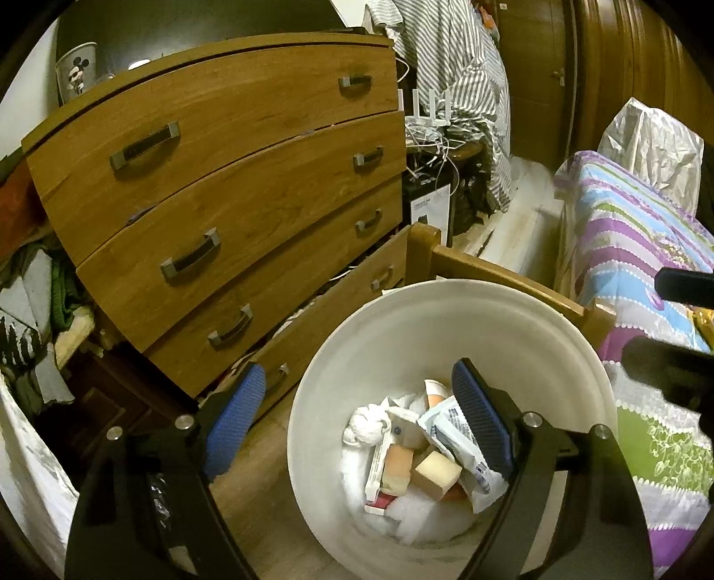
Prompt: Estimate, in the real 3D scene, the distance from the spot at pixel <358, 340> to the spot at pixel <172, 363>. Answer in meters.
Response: approx 0.394 m

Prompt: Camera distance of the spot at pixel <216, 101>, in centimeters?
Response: I'd estimate 28.4 cm.

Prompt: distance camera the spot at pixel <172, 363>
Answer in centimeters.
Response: About 40.4 cm.

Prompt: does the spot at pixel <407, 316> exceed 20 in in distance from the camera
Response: no

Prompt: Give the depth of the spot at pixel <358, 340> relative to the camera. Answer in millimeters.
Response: Depth: 227 mm.

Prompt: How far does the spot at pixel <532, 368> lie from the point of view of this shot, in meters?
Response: Approximately 0.224 m.

